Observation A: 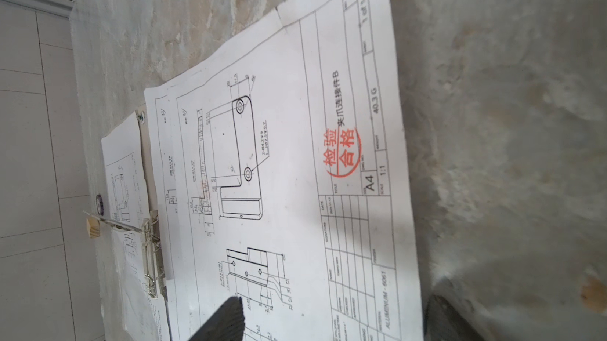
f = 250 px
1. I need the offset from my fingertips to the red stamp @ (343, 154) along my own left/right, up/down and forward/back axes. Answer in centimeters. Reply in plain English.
From the current fingertip position, the red stamp @ (343, 154) is reached by moving 0.6 cm right, 4.0 cm up and 4.5 cm forward.
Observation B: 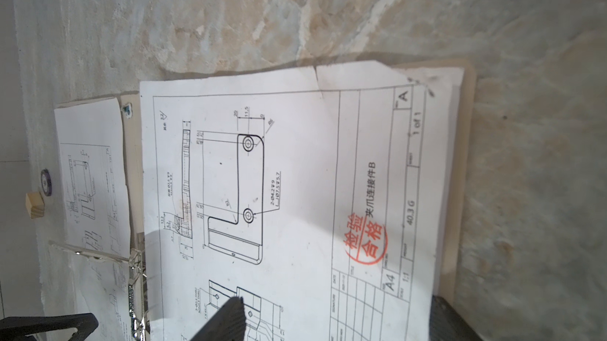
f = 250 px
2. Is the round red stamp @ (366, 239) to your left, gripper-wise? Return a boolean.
False
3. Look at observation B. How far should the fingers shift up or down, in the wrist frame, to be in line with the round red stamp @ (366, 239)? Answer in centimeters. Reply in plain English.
In the gripper frame, the vertical correction needed to align with the round red stamp @ (366, 239) is 0.9 cm up.
